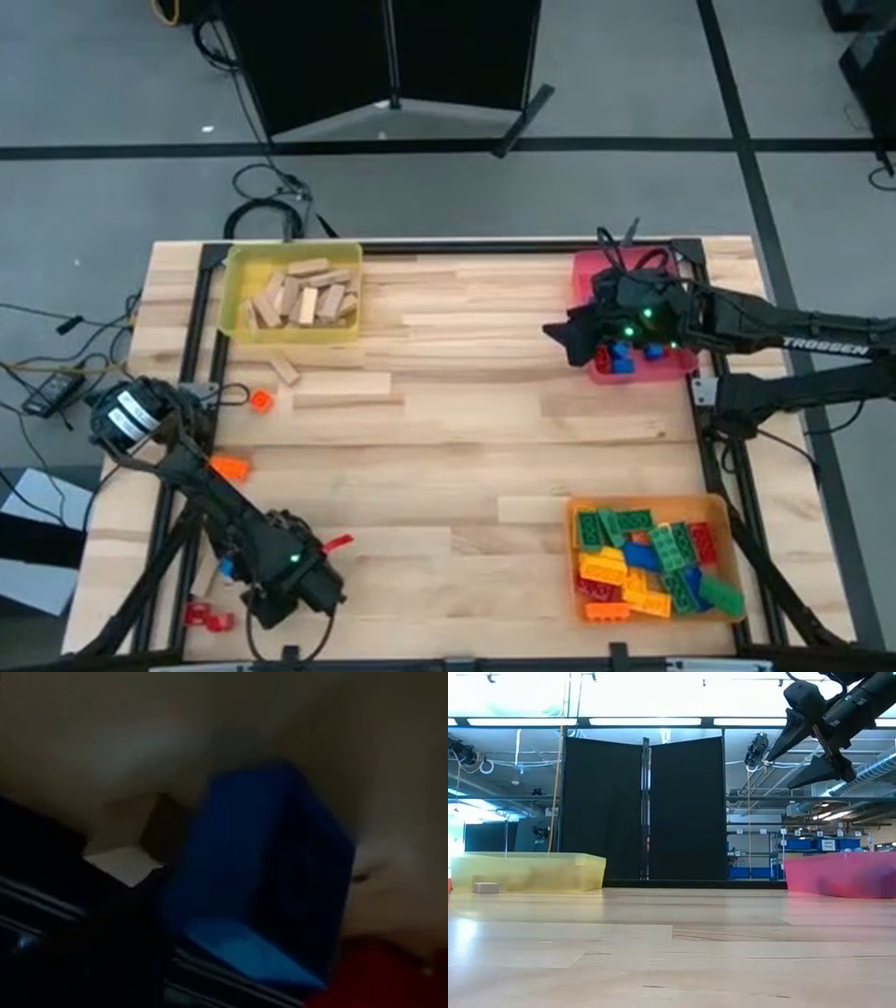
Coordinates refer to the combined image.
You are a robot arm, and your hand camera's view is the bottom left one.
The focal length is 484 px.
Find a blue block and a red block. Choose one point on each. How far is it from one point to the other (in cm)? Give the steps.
Blue block: at (259, 877), depth ≈ 7.8 cm
Red block: at (402, 997), depth ≈ 13.5 cm
Gap in the image plane ≈ 5.6 cm
Depth gap = 13.5 − 7.8 = 5.7 cm
Total distance = √(gap in the image plane² + depth gap²) = √(5.6² + 5.7²) = 8.0 cm
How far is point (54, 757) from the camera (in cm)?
11.2
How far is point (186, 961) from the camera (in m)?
0.165
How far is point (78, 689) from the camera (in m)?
0.089
